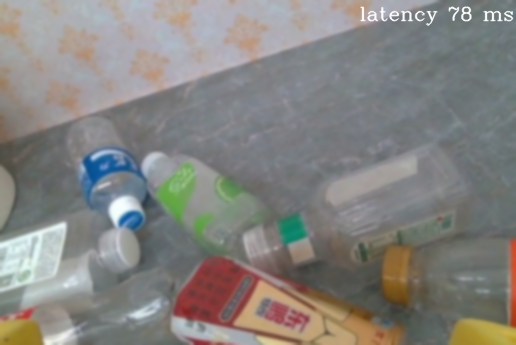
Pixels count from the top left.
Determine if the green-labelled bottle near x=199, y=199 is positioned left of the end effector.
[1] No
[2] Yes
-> [2] Yes
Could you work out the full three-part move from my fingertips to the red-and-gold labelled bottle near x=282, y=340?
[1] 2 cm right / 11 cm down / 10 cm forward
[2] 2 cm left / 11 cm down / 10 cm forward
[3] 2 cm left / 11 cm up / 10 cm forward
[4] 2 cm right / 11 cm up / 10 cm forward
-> [1] 2 cm right / 11 cm down / 10 cm forward
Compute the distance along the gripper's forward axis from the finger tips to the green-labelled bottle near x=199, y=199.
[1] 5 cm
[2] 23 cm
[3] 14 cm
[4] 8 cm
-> [2] 23 cm
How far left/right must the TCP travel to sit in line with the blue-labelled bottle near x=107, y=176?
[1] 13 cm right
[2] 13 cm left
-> [2] 13 cm left
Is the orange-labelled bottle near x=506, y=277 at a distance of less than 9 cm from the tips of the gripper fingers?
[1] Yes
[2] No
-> [2] No
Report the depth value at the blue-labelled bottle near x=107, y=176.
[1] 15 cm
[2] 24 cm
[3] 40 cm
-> [3] 40 cm
